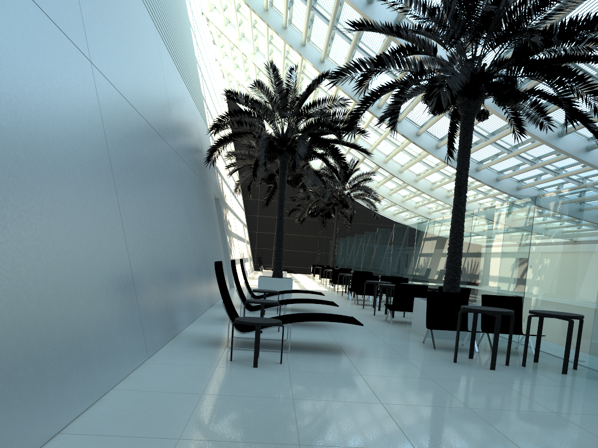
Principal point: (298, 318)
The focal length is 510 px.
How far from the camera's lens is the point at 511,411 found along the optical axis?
4.72 metres

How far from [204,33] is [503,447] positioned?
26016 millimetres

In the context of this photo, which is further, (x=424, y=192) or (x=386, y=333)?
(x=424, y=192)

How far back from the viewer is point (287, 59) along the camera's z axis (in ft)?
75.6

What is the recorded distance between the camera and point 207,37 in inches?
1052

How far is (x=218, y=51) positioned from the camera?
103ft

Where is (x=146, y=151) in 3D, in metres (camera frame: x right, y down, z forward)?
(-2.25, -2.46, 7.50)

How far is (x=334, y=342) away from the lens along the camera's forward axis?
795 centimetres

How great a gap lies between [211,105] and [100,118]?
17659 millimetres

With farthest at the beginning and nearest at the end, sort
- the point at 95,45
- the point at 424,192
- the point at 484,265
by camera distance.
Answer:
the point at 424,192 > the point at 484,265 > the point at 95,45

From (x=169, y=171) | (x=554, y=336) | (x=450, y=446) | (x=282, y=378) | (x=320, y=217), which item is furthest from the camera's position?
(x=320, y=217)

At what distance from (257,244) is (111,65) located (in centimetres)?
3322

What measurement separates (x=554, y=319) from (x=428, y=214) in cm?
2626

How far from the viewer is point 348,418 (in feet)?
13.7

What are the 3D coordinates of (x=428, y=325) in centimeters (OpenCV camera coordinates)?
(214, 11, 841)

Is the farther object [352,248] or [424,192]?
[352,248]

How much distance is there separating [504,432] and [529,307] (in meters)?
5.59

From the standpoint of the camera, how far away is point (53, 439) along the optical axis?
331cm

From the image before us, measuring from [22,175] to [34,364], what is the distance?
132 centimetres

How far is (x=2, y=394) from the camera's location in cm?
283

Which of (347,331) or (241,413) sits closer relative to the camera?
(241,413)

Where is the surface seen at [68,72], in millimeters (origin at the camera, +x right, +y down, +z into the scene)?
(-2133, -2274, 4701)

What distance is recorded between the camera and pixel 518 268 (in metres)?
9.15
